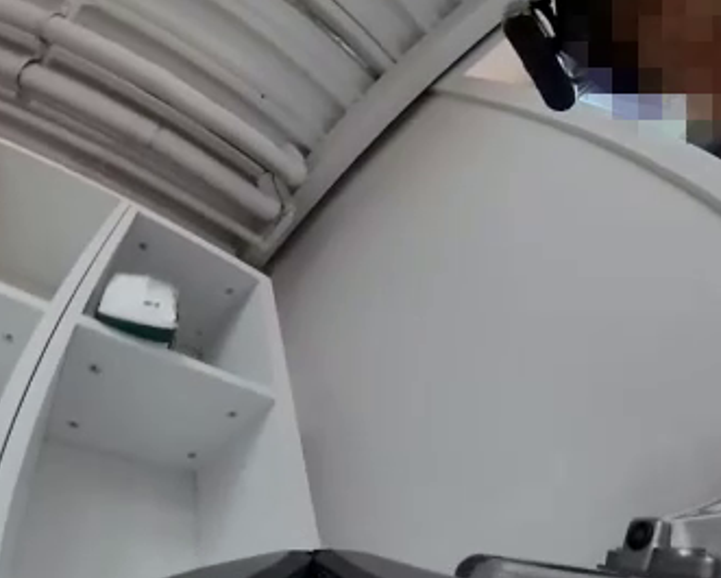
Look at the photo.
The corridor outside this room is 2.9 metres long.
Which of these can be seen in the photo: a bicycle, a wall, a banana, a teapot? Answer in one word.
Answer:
Wall
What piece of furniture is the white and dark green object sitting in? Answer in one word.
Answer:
Shelf
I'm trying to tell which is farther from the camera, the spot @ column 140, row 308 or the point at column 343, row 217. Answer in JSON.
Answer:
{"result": "point at column 343, row 217"}
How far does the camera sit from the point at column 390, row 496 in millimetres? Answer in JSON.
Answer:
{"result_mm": 576}
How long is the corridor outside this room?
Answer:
The corridor outside this room is 2.9 metres long.
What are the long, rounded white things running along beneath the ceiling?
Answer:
They look like pipes painted white.
